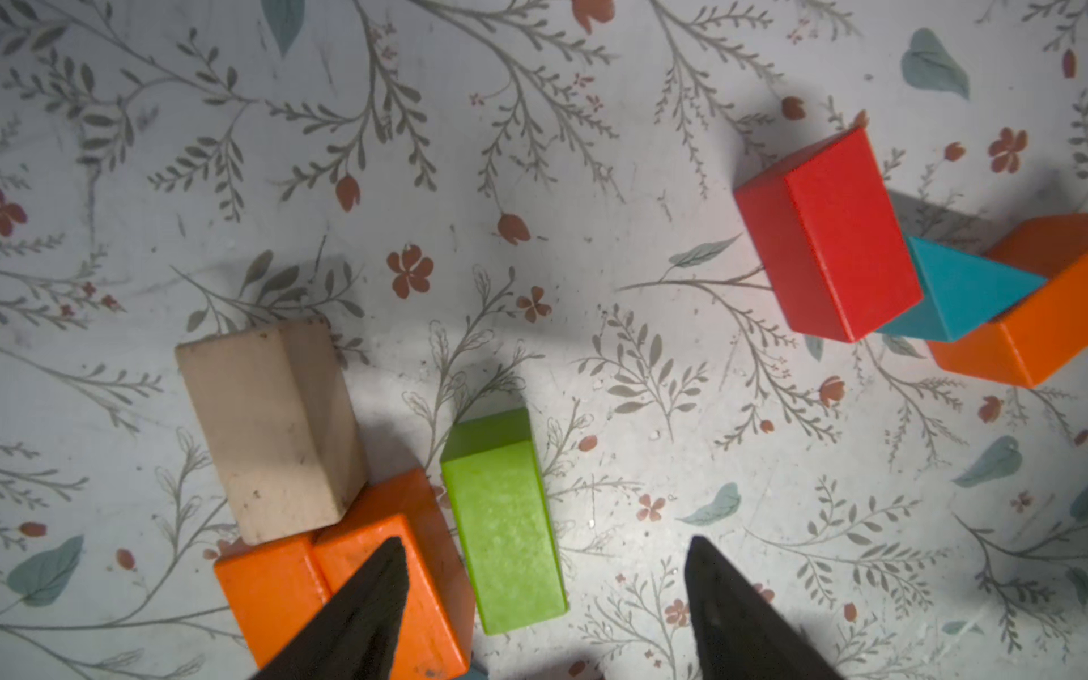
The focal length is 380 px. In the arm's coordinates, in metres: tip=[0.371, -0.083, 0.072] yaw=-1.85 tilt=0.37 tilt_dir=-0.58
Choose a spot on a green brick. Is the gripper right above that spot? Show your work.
Green brick: at (500, 517)
Spot straight below the gripper: (534, 498)
Offset right in the picture ~ -0.011 m
Offset up in the picture ~ -0.006 m
Picture right, in the arm's axes = (cos(yaw), sin(yaw)) = (cos(-1.85), sin(-1.85)) = (-0.276, -0.961)
Picture up, in the arm's axes = (-sin(yaw), cos(yaw)) = (0.961, -0.276)
Move = offset right * picture right + offset up * picture up = -0.011 * (-0.276, -0.961) + (-0.006) * (0.961, -0.276) = (-0.003, 0.012) m
Target = tip + move = (0.371, -0.083) + (-0.003, 0.012) = (0.368, -0.071) m
Distance to move = sqrt((-0.003)**2 + 0.012**2) = 0.012 m
Lined up (within 0.02 m)? 0.012 < 0.02, so yes
